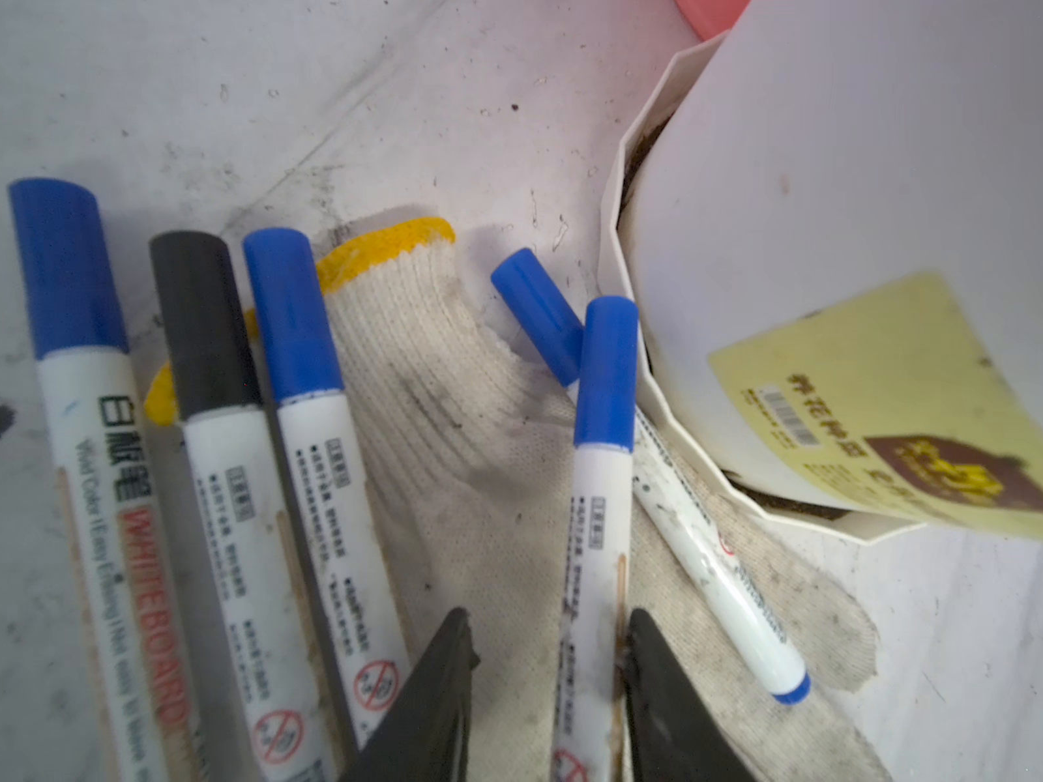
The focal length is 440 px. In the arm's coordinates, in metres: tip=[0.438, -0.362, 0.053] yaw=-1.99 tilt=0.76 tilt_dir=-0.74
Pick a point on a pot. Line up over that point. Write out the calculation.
Pot: at (820, 202)
Where the gripper would land: (550, 639)
Error right in the picture: about 0.026 m
Error up in the picture: about 0.067 m
Picture right, in the arm's axes = (cos(yaw), sin(yaw)) = (cos(-1.99), sin(-1.99)) = (-0.407, -0.913)
Picture up, in the arm's axes = (-sin(yaw), cos(yaw)) = (0.913, -0.407)
Move = error right * picture right + error up * picture up = 0.026 * (-0.407, -0.913) + 0.067 * (0.913, -0.407) = (0.051, -0.051) m
Target = tip + move = (0.438, -0.362) + (0.051, -0.051) = (0.489, -0.413) m
Distance to move = sqrt(0.051^2 + (-0.051)^2) = 0.072 m
Already lined up (within 0.02 m)? 0.072 >= 0.02, so no
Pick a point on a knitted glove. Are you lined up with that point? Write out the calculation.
Knitted glove: at (455, 440)
Where the gripper would land: (550, 639)
Error right in the picture: about -0.021 m
Error up in the picture: about 0.041 m
Picture right, in the arm's axes = (cos(yaw), sin(yaw)) = (cos(-1.99), sin(-1.99)) = (-0.407, -0.913)
Picture up, in the arm's axes = (-sin(yaw), cos(yaw)) = (0.913, -0.407)
Move = error right * picture right + error up * picture up = -0.021 * (-0.407, -0.913) + 0.041 * (0.913, -0.407) = (0.046, 0.002) m
Target = tip + move = (0.438, -0.362) + (0.046, 0.002) = (0.484, -0.360) m
Distance to move = sqrt(0.046^2 + 0.002^2) = 0.046 m
Lined up (within 0.02 m)? 0.046 >= 0.02, so no
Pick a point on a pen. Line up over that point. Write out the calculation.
Pen: at (593, 541)
Where the gripper would land: (550, 639)
Error right in the picture: about 0.004 m
Error up in the picture: about 0.019 m
Picture right, in the arm's axes = (cos(yaw), sin(yaw)) = (cos(-1.99), sin(-1.99)) = (-0.407, -0.913)
Picture up, in the arm's axes = (-sin(yaw), cos(yaw)) = (0.913, -0.407)
Move = error right * picture right + error up * picture up = 0.004 * (-0.407, -0.913) + 0.019 * (0.913, -0.407) = (0.016, -0.011) m
Target = tip + move = (0.438, -0.362) + (0.016, -0.011) = (0.454, -0.373) m
Distance to move = sqrt(0.016^2 + (-0.011)^2) = 0.019 m
Already lined up (within 0.02 m)? 0.019 < 0.02, so yes
